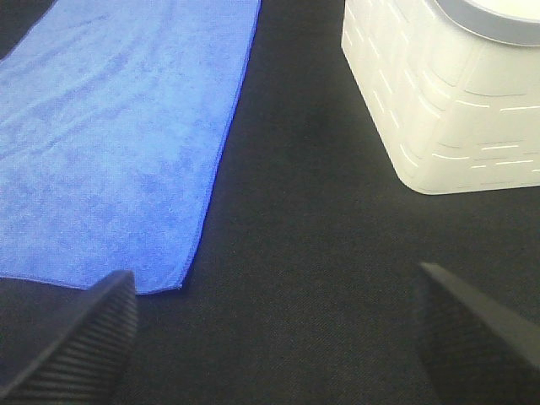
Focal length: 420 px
Query: How far away does the point at (409, 313) sit from the point where this was shot, in mm?
Result: 377
Query: Checking: how far is the point at (58, 170) from my camera right now, in mm?
Result: 468
Query: If you measured from the camera, would the point at (13, 362) or the point at (505, 89) be closer?
Result: point at (13, 362)
Query: How far off is the point at (239, 90) from whoever took this picture, in mm?
Result: 558
Query: How much deeper does the point at (264, 310) sit in the image than the point at (515, 24), in mm?
Result: 105
Query: Checking: how far is the point at (264, 310) from the point at (13, 362), in mm?
Result: 315
